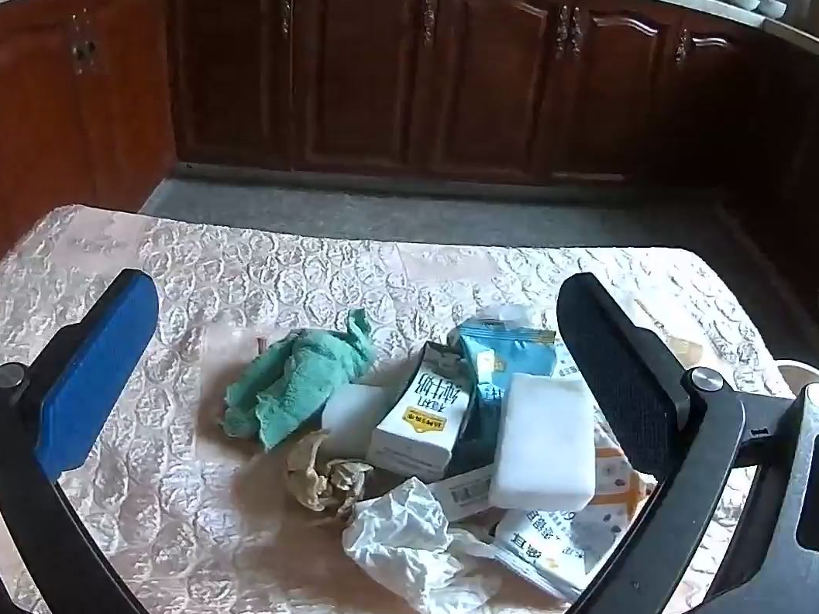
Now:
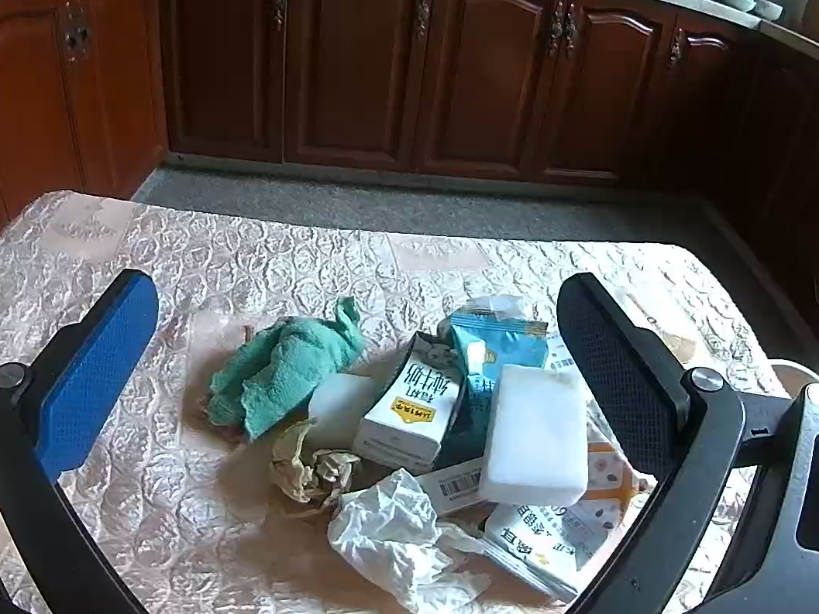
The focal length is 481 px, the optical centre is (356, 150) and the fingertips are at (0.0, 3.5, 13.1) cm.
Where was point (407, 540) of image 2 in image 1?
[419, 546]
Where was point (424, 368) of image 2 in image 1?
[434, 378]
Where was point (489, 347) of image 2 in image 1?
[498, 356]
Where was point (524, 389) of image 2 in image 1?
[533, 396]
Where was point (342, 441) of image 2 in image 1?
[355, 451]
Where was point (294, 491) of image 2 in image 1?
[309, 499]
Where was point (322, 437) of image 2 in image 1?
[336, 446]
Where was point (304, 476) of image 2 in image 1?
[318, 485]
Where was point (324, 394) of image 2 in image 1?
[337, 404]
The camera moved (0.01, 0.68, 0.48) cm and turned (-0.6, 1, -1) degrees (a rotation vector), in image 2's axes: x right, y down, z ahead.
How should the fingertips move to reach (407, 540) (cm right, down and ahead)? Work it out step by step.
Match in image 1: (419, 546)
Lens distortion: too large to triangulate
Depth: about 18.2 cm
Right of the camera: about 2.6 cm
Down from the camera: about 19.7 cm
Offset = (right, down, depth) - fingertips = (2.6, 19.7, 18.2) - (0.0, 3.5, 13.1) = (2.6, 16.2, 5.1) cm
Between the fingers? no
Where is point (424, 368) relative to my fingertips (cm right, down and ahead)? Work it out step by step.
Match in image 1: (434, 378)
Lens distortion: too large to triangulate
Depth: about 29.8 cm
Right of the camera: about 4.6 cm
Down from the camera: about 14.7 cm
Offset = (right, down, depth) - fingertips = (4.6, 14.7, 29.8) - (0.0, 3.5, 13.1) = (4.6, 11.2, 16.7) cm
Between the fingers? no
